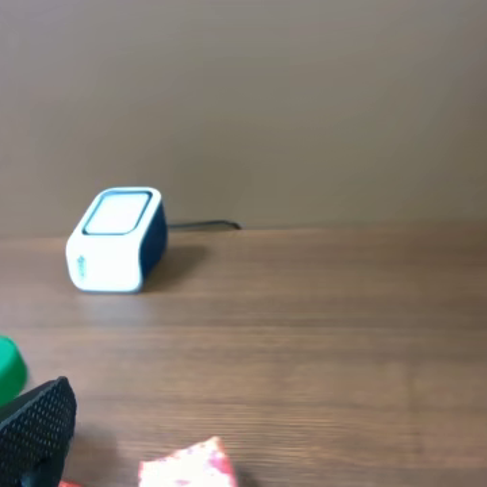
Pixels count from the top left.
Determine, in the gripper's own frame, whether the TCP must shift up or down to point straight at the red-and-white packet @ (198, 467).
down
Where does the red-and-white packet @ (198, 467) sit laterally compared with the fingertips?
left: 52 mm
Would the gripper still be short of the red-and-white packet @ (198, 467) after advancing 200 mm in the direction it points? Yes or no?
no
